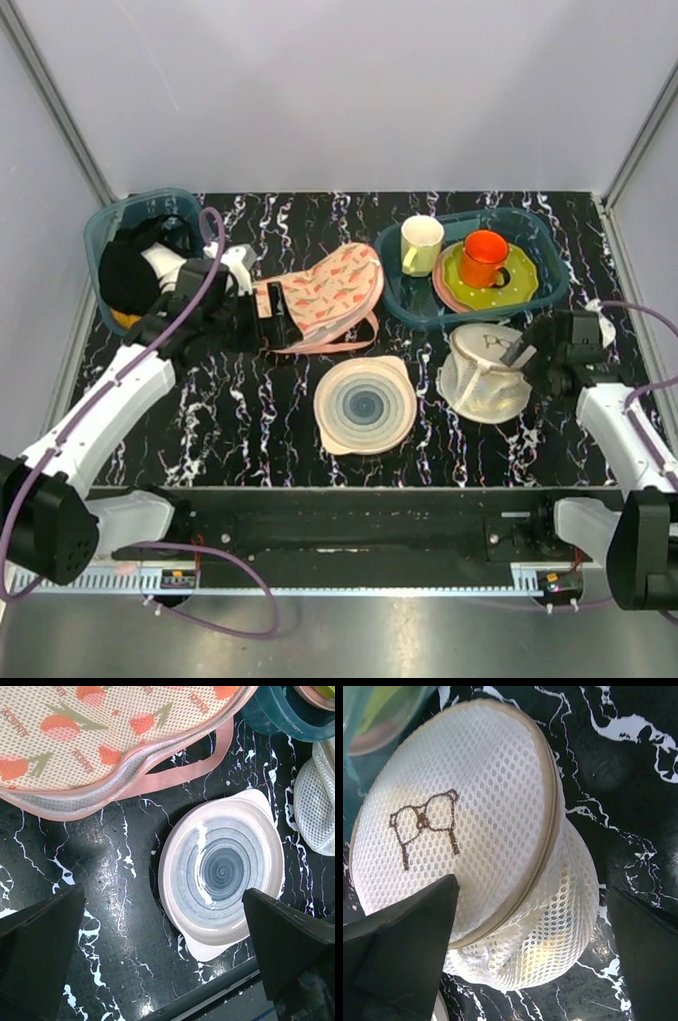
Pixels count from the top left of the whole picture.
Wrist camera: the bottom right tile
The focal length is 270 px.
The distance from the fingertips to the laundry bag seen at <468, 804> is 59mm.
